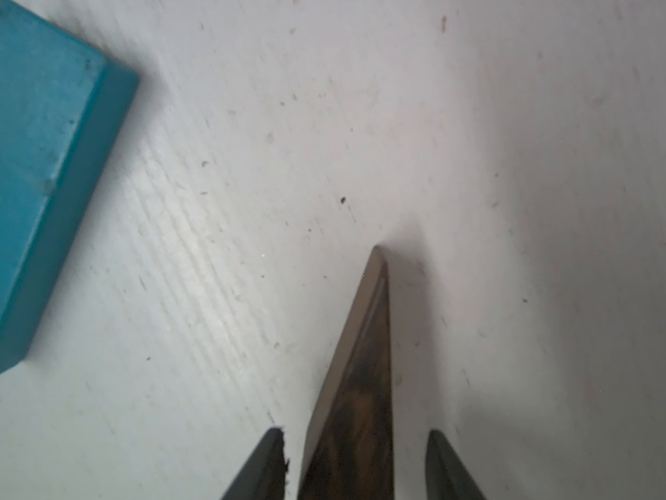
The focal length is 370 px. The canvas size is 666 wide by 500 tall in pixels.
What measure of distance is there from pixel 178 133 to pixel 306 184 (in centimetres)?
3.8

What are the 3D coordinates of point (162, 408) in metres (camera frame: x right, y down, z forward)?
(-0.052, 0.046, 0.117)

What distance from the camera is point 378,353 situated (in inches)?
3.35

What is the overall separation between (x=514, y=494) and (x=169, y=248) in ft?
0.43

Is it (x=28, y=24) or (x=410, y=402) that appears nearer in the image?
(x=28, y=24)

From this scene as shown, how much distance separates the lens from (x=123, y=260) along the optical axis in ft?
0.36

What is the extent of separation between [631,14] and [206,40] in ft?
0.39

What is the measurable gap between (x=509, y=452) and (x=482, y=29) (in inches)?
4.71

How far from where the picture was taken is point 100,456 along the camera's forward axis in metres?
0.12

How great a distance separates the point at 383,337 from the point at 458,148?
56mm

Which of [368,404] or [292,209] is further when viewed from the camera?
[292,209]

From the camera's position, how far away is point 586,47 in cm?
10.1

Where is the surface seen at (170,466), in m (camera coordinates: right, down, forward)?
(-0.051, 0.064, 0.120)

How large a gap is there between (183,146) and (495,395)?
0.12 m

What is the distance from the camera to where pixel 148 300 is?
0.367 feet

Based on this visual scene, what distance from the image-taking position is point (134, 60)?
0.10 meters

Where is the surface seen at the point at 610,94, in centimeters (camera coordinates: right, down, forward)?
(8.0, -4.2, 10.2)

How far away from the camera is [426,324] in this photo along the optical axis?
11.2 centimetres

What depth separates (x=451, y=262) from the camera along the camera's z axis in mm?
109

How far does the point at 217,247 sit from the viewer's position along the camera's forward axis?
0.11 m

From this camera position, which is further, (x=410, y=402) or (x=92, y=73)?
(x=410, y=402)
